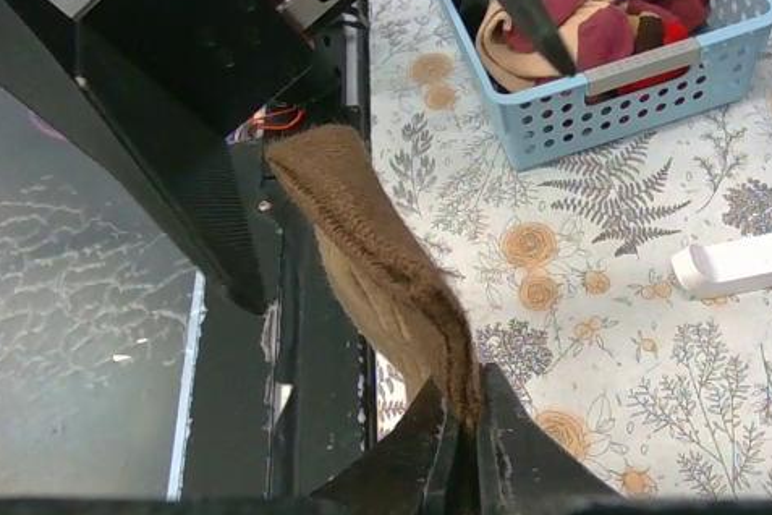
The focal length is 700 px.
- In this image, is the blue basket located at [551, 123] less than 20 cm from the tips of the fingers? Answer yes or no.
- no
